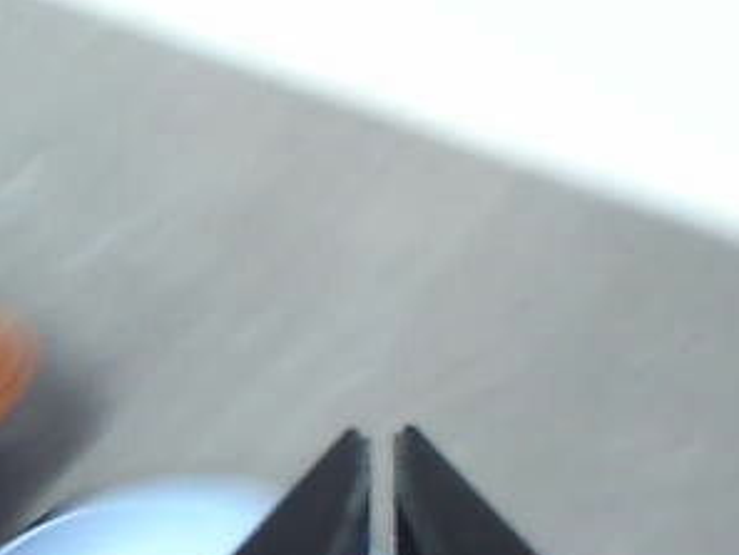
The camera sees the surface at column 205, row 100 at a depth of 77.1 centimeters.
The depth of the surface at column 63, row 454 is 55.3 centimeters.
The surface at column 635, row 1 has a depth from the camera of 62.9 centimeters.
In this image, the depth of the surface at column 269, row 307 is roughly 63.1 centimeters.
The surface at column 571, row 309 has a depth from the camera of 64.2 centimeters.
